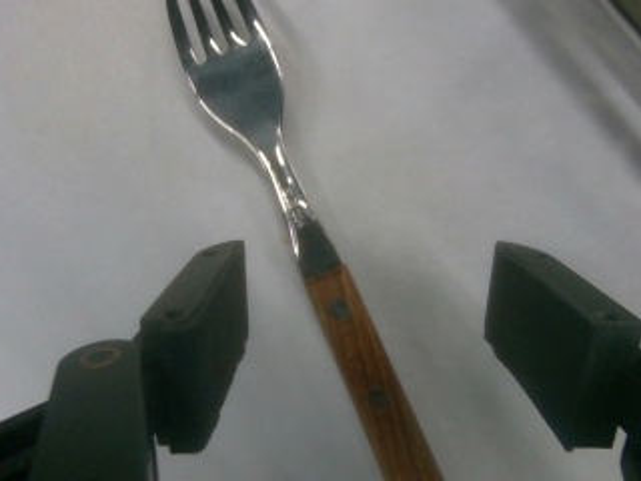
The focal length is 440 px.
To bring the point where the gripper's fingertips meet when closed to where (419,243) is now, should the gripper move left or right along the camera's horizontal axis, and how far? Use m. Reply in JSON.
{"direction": "right", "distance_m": 0.019}

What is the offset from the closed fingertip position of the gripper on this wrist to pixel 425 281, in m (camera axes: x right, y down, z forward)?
(0.021, 0.006, 0.018)

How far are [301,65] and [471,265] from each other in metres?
0.080

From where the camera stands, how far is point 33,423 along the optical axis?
6.3cm

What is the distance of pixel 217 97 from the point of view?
0.120 m

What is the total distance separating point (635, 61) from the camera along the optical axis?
5.03 inches

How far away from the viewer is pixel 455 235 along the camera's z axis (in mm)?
130

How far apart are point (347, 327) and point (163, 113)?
0.086 metres

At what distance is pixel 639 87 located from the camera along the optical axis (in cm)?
12.8

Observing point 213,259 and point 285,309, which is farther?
point 285,309

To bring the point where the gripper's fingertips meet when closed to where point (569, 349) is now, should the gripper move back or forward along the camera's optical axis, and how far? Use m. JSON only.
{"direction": "back", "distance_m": 0.042}

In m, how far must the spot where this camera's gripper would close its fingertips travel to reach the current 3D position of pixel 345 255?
0.020

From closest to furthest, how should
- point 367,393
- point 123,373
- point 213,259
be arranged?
point 123,373
point 213,259
point 367,393

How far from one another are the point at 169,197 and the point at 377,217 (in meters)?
0.064

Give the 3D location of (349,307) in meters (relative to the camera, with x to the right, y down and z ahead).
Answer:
(0.008, 0.019, 0.121)

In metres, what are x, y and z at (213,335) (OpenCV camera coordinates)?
(-0.018, 0.016, 0.074)

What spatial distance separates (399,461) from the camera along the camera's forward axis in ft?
0.392

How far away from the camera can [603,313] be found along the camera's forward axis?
0.068 m

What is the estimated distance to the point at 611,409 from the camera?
0.221ft

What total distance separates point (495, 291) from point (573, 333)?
1.00 inches

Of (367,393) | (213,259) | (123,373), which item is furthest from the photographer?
(367,393)

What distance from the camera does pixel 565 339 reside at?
72 millimetres

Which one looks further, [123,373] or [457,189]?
[457,189]

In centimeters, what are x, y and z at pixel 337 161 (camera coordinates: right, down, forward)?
(0.5, -2.4, 13.2)

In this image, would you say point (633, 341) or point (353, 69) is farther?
point (353, 69)

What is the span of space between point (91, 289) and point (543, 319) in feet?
0.409

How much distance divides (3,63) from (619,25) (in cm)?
18.9
